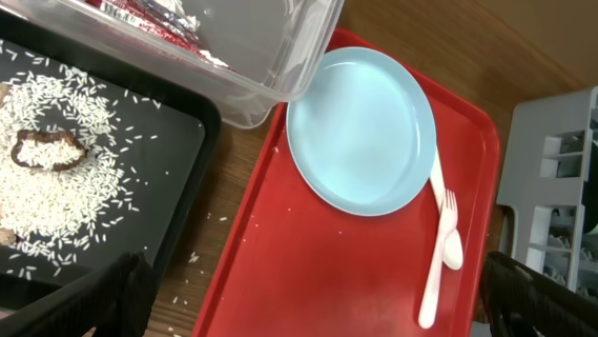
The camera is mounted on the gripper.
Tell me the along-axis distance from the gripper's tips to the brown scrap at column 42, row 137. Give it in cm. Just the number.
15.6

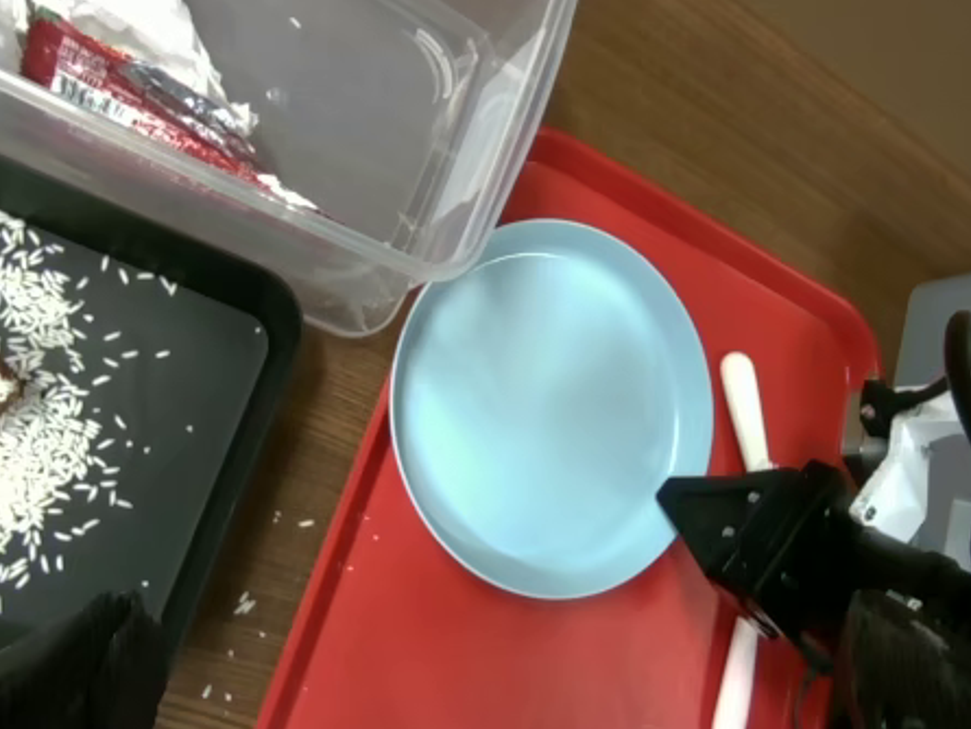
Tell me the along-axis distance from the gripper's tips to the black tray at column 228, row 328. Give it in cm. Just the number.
22.2

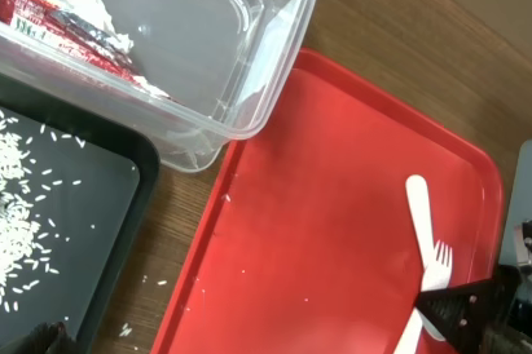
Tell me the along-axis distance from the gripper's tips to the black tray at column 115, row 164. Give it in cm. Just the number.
22.3

